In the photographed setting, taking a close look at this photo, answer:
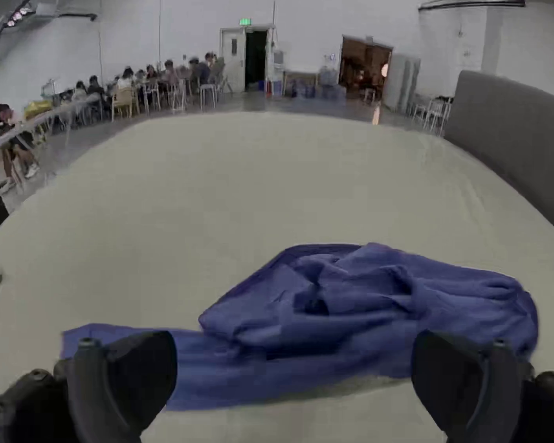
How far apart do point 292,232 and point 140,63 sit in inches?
324.11

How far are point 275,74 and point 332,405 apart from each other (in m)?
6.993

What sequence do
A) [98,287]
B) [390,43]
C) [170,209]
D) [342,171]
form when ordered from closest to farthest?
[98,287] → [170,209] → [342,171] → [390,43]

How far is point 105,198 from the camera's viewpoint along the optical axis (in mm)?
416

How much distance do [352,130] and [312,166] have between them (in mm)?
464

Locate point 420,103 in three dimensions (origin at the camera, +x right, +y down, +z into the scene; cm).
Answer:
(403.3, -343.9, 494.9)

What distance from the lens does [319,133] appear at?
2.524ft

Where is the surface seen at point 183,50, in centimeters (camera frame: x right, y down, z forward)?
(-288.3, -510.1, 505.3)

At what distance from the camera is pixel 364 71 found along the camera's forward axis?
18.796 ft

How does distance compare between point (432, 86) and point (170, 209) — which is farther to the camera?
point (432, 86)

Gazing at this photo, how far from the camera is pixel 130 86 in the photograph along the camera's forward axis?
11.728ft

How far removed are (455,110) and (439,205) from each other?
3.770 ft

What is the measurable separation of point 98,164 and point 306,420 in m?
0.830

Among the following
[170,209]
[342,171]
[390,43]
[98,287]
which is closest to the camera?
[98,287]

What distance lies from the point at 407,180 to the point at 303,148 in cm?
31.1

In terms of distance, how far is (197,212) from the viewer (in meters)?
0.383

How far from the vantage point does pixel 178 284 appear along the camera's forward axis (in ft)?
0.869

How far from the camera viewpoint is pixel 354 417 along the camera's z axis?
15.0cm

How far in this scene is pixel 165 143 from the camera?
26.60 inches

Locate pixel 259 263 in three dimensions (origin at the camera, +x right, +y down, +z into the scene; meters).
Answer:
(-0.024, 0.057, 0.299)

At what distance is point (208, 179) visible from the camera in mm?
473

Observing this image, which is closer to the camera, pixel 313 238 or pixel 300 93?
pixel 313 238

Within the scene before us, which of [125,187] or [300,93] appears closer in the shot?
[125,187]
